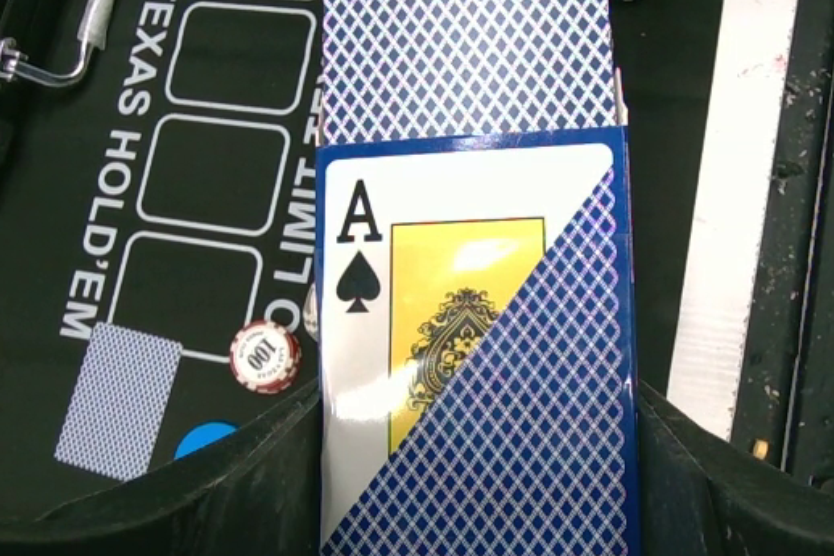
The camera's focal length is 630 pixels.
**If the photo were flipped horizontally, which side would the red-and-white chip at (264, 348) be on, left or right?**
Right

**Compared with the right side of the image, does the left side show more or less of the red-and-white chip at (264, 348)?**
More

